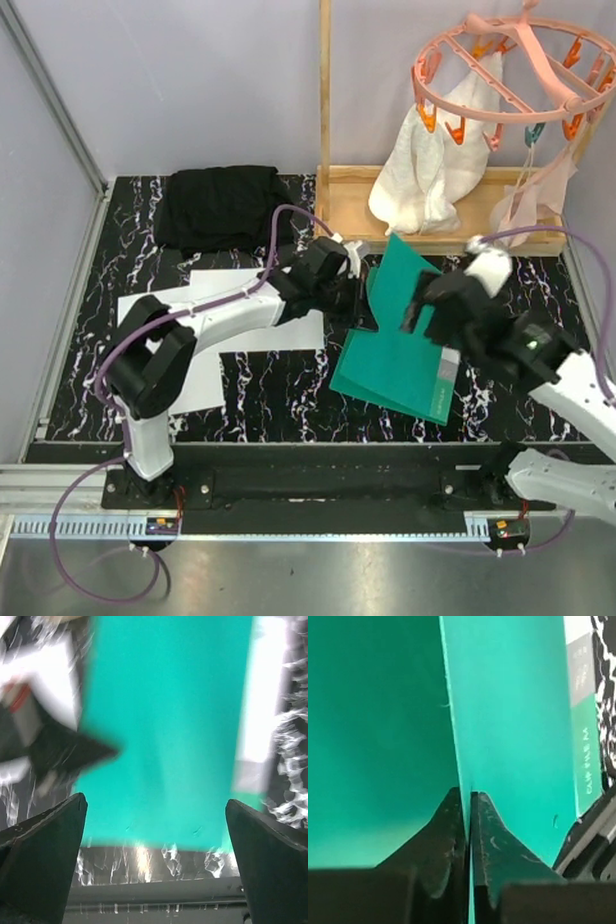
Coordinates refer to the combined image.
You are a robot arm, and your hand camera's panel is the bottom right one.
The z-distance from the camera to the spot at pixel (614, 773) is 387 mm.
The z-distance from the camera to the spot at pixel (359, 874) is 35 mm.
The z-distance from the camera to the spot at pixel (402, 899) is 35 mm.
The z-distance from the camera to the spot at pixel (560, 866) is 394 mm.
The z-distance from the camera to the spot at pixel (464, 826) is 109 mm.
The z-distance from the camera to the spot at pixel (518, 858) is 88 mm.
